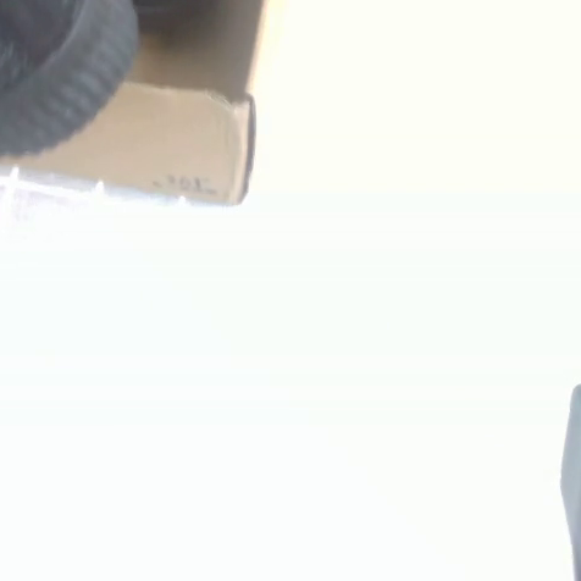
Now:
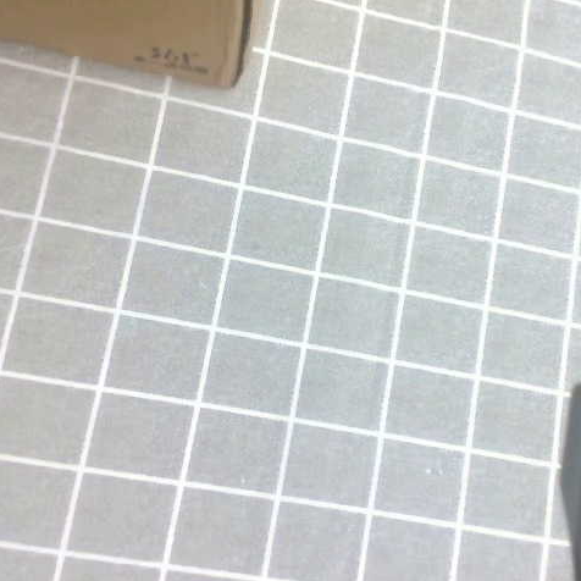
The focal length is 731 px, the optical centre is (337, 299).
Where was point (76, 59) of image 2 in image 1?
[100, 183]
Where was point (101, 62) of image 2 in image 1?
[123, 186]
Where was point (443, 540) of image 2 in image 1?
out of view
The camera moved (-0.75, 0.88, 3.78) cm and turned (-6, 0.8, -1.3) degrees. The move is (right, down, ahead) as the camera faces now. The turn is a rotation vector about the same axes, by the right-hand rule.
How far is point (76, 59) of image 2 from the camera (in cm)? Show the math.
Match in image 1: (100, 183)
Lens distortion: small
Without the rotation = (100, 183) rotated by (6, -0.8, 1.3) degrees = (87, 96)
Parallax in y = 96 - 59 = 37 px
Pixels from centre = 96 - 299 = -203 px
Depth = (focal length · move down - pixels from centre · move ahead) / parallax = (731 · 0.88 - (-203) · 3.78) / 37 = (643.28 - (-767.34)) / 37 = 1410.62 / 37 = 38.1 cm
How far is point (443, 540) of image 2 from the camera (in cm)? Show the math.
Match in image 1: out of view, so can't triangulate
Estimated depth ≈ 38.2 cm
